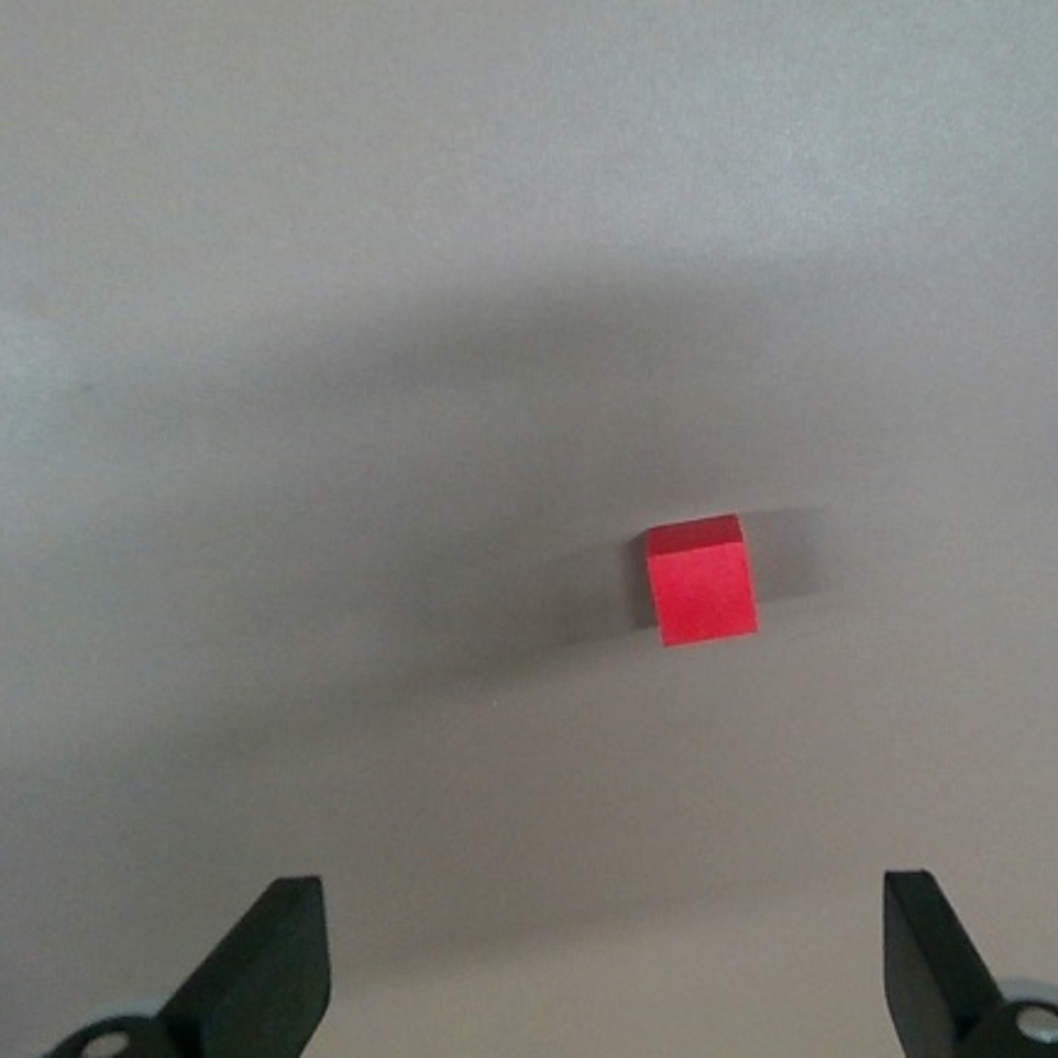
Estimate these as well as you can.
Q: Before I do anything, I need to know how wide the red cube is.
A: Something like 3.6 centimetres.
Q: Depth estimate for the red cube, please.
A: I'd say 33.6 centimetres.
